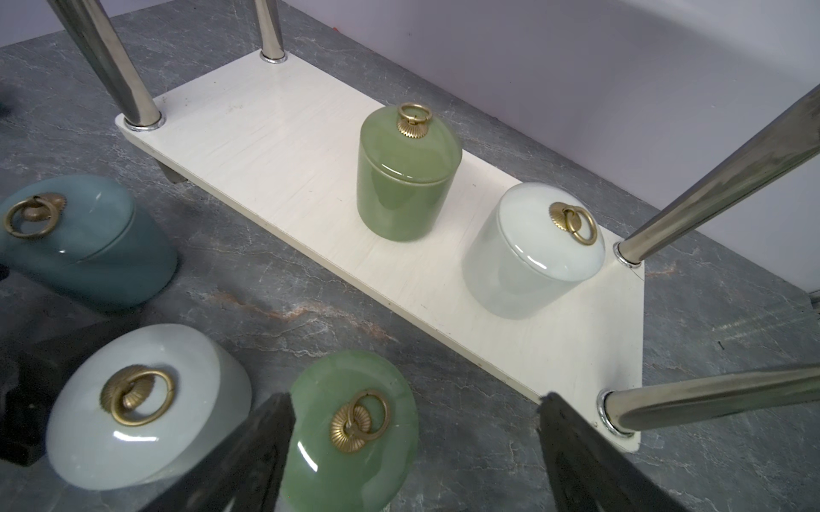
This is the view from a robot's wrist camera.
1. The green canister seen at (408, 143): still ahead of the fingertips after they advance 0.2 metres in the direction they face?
Nope
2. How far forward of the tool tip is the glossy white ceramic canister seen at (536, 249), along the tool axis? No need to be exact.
0.09 metres or so.
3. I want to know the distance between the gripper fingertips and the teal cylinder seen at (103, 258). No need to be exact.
0.24 metres.
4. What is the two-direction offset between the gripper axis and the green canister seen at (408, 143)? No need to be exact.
0.00 metres to the left and 0.06 metres up in the gripper's own frame.
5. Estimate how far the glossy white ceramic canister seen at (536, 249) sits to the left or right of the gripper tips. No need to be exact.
My estimate is 0.07 metres to the right.
